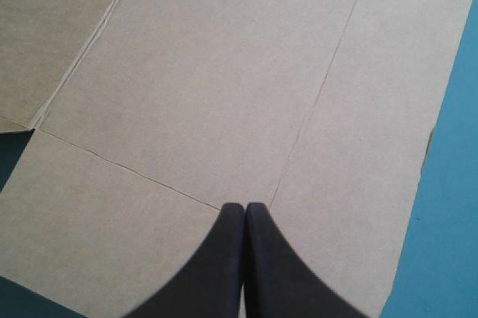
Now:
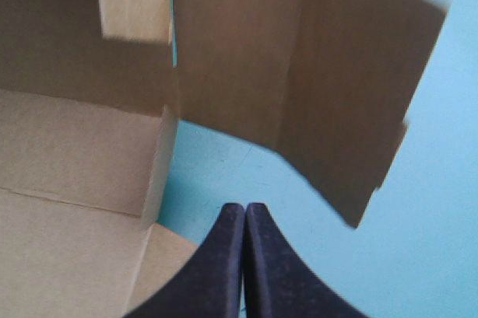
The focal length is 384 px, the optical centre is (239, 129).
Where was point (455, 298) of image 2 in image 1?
out of view
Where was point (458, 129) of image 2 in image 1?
out of view
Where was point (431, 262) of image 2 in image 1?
out of view
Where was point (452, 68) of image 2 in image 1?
out of view
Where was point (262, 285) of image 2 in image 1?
on the gripper
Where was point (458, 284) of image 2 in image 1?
out of view
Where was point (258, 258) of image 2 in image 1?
on the gripper
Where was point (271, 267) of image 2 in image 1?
on the gripper
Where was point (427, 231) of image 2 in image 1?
out of view
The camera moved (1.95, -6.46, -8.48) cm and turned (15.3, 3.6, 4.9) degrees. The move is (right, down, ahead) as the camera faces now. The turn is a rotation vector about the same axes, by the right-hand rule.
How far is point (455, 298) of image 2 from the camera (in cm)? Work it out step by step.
In image 1: out of view, so can't triangulate
Estimated depth ≈ 38.7 cm
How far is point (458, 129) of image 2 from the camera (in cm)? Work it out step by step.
In image 1: out of view, so can't triangulate
Estimated depth ≈ 49.6 cm
